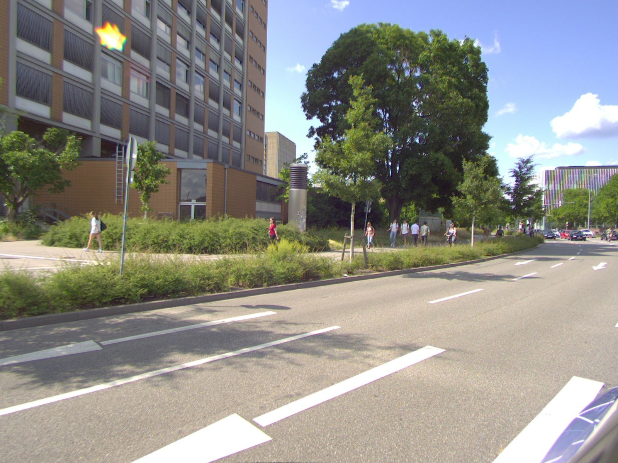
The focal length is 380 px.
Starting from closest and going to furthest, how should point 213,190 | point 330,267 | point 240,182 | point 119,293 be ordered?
point 119,293 → point 330,267 → point 213,190 → point 240,182

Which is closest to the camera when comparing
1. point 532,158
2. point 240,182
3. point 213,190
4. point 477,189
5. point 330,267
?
point 330,267

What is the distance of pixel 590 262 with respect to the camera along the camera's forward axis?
18942 mm

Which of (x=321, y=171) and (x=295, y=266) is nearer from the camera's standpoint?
(x=295, y=266)

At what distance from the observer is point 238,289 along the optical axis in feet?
27.7

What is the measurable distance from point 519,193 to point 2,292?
106ft

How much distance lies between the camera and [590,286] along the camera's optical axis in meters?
11.0

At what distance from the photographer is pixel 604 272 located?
14747mm

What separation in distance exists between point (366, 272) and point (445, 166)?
19466 millimetres

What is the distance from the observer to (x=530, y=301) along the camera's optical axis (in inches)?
330

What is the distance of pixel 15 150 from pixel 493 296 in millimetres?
25356

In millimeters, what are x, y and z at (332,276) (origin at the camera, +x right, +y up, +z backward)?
(651, -1242, -10981)

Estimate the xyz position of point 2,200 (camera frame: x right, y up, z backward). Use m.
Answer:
(-20.28, 1.95, -23.89)

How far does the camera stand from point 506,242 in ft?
81.7

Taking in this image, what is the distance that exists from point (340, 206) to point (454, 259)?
28.8 metres

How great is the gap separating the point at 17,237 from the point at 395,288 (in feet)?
66.8

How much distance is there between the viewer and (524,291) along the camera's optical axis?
9635mm

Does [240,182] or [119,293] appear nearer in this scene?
[119,293]

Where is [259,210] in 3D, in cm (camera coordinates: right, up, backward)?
(-407, 170, -3104)

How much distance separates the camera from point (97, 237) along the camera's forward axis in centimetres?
1540

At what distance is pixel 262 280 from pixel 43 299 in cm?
474

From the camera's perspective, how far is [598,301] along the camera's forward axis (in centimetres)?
870
